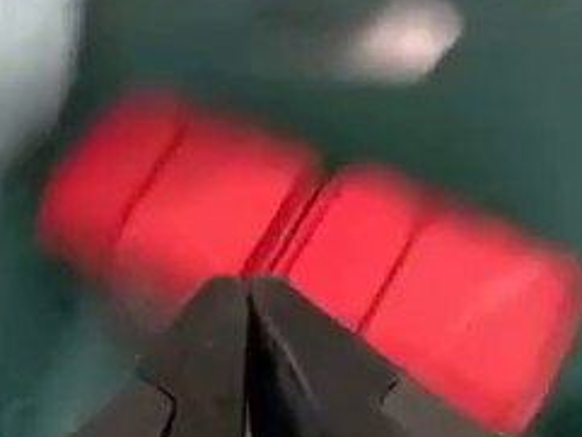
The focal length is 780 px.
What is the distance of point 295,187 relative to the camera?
208 mm

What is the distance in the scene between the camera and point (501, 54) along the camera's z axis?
0.692 feet

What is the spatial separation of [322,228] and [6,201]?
93 mm

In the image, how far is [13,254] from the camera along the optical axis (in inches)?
9.18

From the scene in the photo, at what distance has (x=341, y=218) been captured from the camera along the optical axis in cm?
20.4

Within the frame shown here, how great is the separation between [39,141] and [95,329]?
83 millimetres

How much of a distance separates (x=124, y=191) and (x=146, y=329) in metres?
0.078

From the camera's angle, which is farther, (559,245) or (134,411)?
(559,245)

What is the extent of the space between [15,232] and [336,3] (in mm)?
116

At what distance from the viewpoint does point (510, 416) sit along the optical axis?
0.183 m

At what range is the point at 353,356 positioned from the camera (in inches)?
3.19

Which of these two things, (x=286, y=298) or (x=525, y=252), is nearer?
(x=286, y=298)

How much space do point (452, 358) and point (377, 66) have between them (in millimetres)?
87

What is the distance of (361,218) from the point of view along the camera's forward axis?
0.204 meters

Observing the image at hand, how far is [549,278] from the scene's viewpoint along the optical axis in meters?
0.196

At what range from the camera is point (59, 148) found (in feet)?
0.733

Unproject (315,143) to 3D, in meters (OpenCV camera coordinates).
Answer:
(0.007, -0.024, 0.257)

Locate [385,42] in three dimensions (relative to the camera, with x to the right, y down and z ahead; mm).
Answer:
(25, -49, 222)

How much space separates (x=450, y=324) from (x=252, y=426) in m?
0.106

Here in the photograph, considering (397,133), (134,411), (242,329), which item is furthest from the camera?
(397,133)

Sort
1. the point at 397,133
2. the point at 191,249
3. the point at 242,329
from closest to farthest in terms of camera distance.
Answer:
the point at 242,329 → the point at 191,249 → the point at 397,133

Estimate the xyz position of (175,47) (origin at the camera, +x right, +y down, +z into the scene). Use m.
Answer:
(-0.036, -0.052, 0.235)
